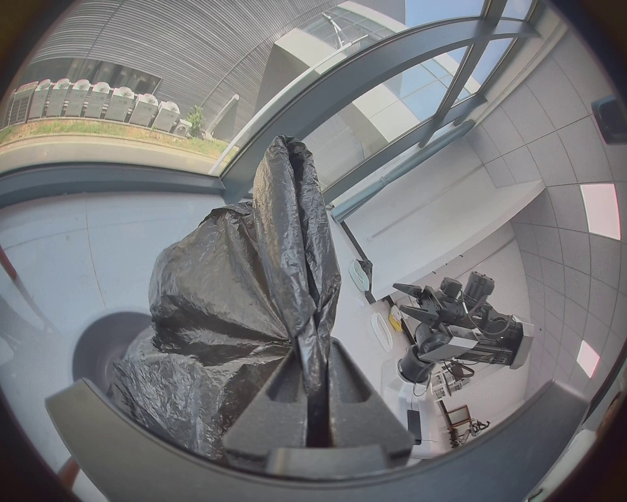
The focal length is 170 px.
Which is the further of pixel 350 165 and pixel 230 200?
pixel 350 165

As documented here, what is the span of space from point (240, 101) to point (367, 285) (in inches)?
85.02

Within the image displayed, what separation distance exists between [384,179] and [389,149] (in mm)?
764

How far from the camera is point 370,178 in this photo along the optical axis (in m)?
2.605

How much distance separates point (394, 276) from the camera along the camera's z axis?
2107 mm

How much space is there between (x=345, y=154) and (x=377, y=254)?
1914 millimetres

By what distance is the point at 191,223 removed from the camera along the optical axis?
0.608 meters

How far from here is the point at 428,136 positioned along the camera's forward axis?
1710mm

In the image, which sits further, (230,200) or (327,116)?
(230,200)

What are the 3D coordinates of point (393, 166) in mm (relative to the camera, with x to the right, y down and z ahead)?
(1289, -1381, 2430)

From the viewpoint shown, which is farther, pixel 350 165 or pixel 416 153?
pixel 416 153

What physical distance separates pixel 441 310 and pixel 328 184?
194.0cm

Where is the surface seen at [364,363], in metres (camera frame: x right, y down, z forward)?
(0.407, 0.886, 1.169)

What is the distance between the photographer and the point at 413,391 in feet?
0.977

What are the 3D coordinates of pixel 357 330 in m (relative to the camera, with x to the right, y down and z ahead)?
(0.378, 0.684, 1.372)

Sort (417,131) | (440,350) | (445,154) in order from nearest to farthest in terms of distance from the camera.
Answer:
(440,350) < (417,131) < (445,154)

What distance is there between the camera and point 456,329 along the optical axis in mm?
289

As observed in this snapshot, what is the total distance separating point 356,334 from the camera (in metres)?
1.326

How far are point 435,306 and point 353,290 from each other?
1.612 meters

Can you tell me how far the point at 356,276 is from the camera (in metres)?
2.002

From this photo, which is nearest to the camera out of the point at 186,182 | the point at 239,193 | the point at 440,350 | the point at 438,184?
the point at 440,350

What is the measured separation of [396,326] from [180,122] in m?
3.349

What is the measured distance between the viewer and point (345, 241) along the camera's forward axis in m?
2.662
